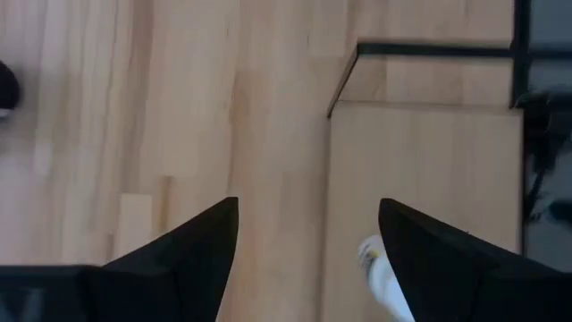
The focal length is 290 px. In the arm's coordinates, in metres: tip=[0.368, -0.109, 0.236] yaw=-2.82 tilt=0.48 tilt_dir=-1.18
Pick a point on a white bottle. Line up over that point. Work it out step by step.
White bottle: pixel (376, 269)
Going straight down, the gripper lands at: (304, 206)
Gap right in the picture: about 0.058 m
Gap up in the picture: about -0.052 m
Picture right, in the arm's axes = (cos(yaw), sin(yaw)) = (cos(-2.82), sin(-2.82)) = (-0.949, -0.316)
Picture up, in the arm's axes = (-sin(yaw), cos(yaw)) = (0.316, -0.949)
Move = gap right * picture right + gap up * picture up = 0.058 * (-0.949, -0.316) + (-0.052) * (0.316, -0.949) = (-0.071, 0.031) m
Target = tip + move = (0.368, -0.109) + (-0.071, 0.031) = (0.297, -0.078) m
Distance to move = sqrt((-0.071)^2 + 0.031^2) = 0.077 m
Lined up before the move (within 0.02 m)? 0.077 >= 0.02, so no
